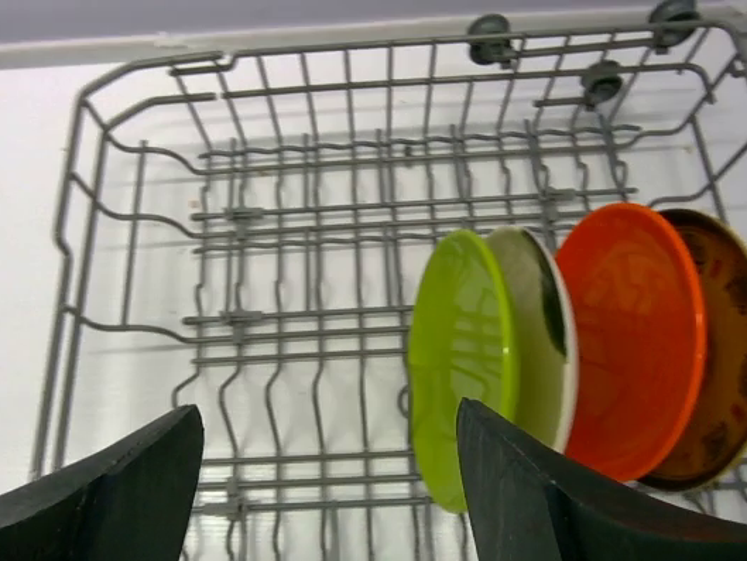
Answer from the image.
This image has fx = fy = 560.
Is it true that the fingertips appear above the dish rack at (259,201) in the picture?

No.

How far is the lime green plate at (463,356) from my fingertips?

Approx. 16.2cm.

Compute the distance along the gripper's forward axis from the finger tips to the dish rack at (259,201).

Approx. 28.0cm.

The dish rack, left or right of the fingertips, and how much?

6.3cm left.

